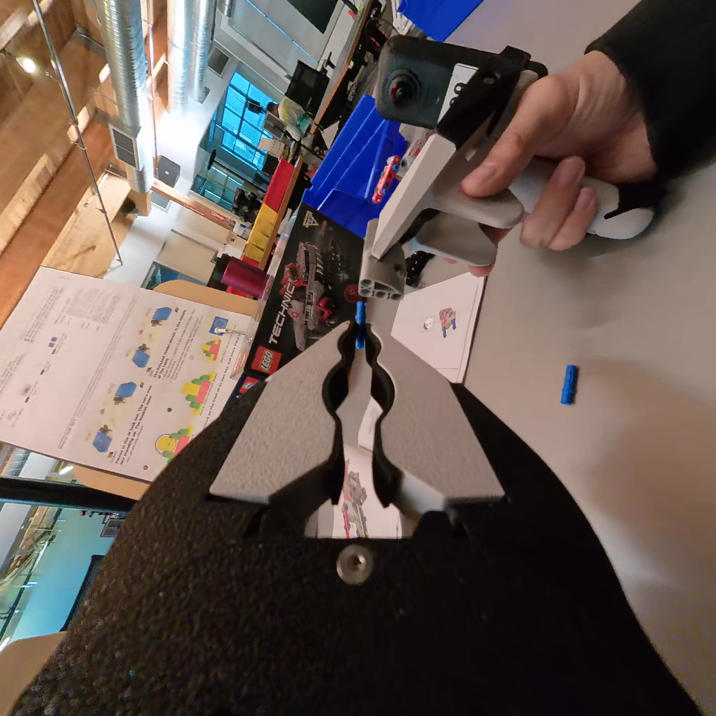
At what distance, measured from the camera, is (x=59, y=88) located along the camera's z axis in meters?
3.534

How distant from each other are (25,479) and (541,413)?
3.167 feet

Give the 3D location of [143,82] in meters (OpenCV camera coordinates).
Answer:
(-2.696, -3.455, 3.774)

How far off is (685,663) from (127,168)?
6.859 meters

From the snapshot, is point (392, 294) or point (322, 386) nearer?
point (322, 386)

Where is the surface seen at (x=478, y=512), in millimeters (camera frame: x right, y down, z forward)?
(25, 32, 62)

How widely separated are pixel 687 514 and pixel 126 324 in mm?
648

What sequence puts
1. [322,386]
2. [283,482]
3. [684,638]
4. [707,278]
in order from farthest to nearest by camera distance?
[707,278]
[684,638]
[322,386]
[283,482]

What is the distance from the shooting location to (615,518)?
0.144 metres

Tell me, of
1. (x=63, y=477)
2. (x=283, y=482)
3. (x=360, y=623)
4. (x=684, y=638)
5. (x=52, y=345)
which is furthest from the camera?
(x=63, y=477)

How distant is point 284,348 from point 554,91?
327mm

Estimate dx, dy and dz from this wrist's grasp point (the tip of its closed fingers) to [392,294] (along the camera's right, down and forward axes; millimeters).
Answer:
(18, -19, 3)

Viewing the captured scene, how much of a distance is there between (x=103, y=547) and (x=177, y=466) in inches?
240.07

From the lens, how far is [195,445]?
0.247 feet

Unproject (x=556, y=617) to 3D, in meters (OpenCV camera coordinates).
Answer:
(0.029, 0.038, 0.044)

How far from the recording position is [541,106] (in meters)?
0.145

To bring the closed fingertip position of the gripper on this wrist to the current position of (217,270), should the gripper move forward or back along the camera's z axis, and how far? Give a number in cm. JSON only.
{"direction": "forward", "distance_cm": 46.0}

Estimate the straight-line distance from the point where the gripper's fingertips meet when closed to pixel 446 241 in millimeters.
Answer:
78

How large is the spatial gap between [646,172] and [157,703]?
0.264 meters

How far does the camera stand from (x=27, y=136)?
10.957 ft

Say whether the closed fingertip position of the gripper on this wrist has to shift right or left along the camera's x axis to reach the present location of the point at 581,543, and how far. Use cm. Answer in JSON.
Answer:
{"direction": "right", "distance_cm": 4.2}

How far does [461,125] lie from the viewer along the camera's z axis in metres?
0.146

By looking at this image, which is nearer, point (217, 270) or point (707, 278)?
point (707, 278)

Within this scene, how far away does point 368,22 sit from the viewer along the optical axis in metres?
2.754

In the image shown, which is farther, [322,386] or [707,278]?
[707,278]

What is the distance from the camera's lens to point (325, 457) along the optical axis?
72 millimetres

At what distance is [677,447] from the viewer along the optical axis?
0.135 meters
